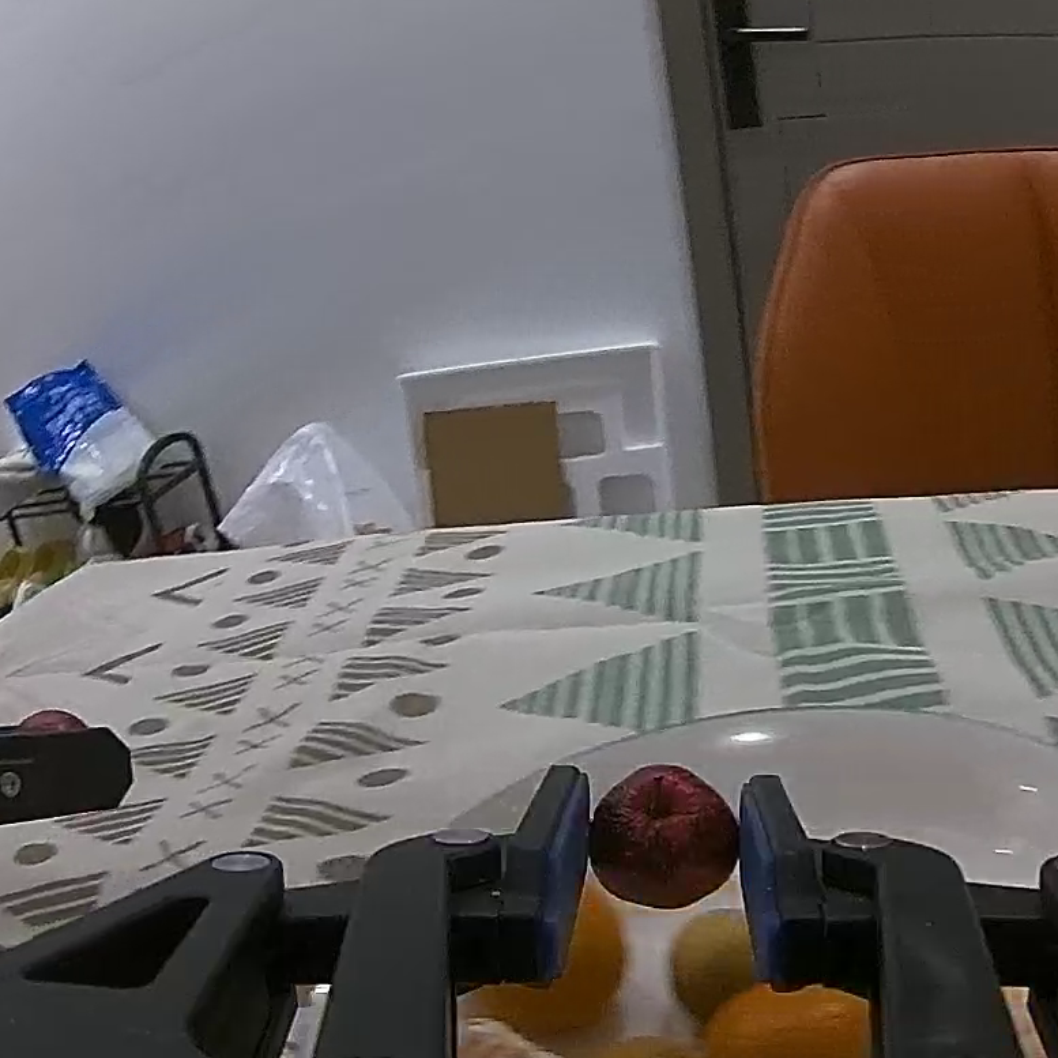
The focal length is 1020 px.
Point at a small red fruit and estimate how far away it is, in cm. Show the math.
Location: (661, 828)
Endpoints: (663, 765), (663, 907)
Apparent span = 907 − 765 = 142 px
True span ≈ 1.8 cm
Depth = focal length × true span / apparent span = 1020 × 1.8 / 142 = 12.9 cm
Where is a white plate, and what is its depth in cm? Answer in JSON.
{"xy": [979, 791], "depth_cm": 25.8}
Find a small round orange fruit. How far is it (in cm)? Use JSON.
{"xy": [760, 1031], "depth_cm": 18.9}
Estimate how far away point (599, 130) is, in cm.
159.8
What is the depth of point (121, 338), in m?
1.839
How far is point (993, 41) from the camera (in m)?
1.462
